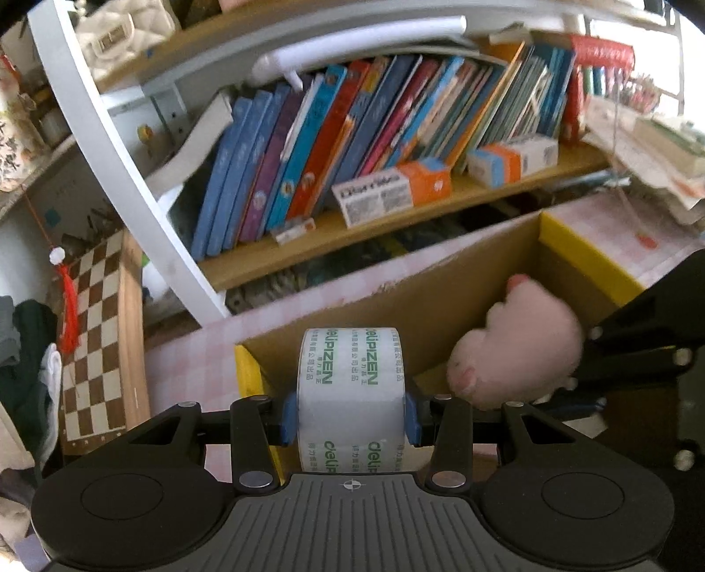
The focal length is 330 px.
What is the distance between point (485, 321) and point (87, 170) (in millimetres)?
733

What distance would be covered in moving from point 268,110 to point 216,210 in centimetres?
14.9

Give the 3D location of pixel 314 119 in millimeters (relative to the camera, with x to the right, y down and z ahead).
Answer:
(-48, -224, 354)

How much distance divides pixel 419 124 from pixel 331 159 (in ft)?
0.419

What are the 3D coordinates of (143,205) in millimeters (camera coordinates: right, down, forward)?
(-222, -104, 285)

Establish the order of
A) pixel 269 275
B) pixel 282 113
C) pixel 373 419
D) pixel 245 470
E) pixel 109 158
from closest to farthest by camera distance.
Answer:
pixel 245 470 < pixel 373 419 < pixel 109 158 < pixel 282 113 < pixel 269 275

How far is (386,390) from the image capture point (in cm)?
12.1

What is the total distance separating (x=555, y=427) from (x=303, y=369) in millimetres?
93

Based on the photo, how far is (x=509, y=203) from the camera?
0.559 m

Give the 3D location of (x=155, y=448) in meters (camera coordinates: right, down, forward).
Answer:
(-0.047, 0.034, 0.062)

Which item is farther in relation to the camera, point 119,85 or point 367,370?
point 119,85

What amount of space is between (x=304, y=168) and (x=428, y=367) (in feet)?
0.946

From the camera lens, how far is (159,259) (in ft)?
1.081

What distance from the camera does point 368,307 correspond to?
206 millimetres

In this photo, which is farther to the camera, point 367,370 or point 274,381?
point 274,381

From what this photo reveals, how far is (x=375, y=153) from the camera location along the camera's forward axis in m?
0.399

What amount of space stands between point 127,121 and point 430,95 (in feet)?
1.330

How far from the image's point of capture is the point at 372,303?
0.206 m

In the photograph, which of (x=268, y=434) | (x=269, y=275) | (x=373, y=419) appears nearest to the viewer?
(x=268, y=434)

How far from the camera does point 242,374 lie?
17.7cm

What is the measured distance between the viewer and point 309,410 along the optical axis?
0.122m

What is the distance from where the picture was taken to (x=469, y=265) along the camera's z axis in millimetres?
212

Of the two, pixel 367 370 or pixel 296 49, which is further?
pixel 296 49
